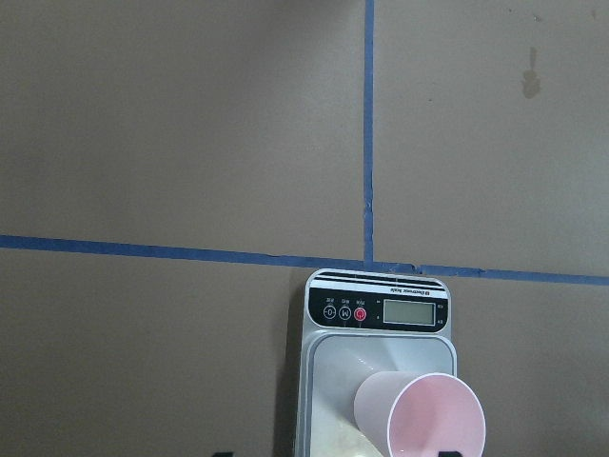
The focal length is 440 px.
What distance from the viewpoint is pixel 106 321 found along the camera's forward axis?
36.3 centimetres

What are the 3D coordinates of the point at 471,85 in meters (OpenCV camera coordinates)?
(0.189, -0.165, 0.501)

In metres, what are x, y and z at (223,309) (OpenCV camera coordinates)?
(-0.072, 0.069, 0.391)

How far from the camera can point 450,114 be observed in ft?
1.60

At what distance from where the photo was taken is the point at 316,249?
16.64 inches

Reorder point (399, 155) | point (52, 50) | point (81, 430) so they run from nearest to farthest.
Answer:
point (81, 430)
point (52, 50)
point (399, 155)

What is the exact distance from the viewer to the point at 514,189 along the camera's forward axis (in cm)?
49.8

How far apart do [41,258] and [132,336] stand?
96 mm

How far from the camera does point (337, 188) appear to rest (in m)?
0.44

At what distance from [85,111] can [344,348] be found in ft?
1.00

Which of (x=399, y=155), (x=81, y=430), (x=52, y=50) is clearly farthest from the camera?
(x=399, y=155)

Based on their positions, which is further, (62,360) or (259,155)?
(259,155)

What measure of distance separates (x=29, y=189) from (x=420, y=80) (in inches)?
15.51

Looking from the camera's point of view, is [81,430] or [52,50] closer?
[81,430]

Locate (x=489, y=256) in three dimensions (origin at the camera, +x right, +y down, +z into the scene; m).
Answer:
(0.198, 0.027, 0.476)

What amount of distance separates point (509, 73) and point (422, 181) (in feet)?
0.60

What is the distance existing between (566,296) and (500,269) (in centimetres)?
9.1

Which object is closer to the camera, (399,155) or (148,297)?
(148,297)

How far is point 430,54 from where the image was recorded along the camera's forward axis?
49.2 centimetres

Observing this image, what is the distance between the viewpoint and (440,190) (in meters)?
0.47

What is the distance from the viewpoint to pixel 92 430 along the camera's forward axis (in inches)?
13.74

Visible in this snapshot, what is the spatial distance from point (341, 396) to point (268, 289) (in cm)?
11.1

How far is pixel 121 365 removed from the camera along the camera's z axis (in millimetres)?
362
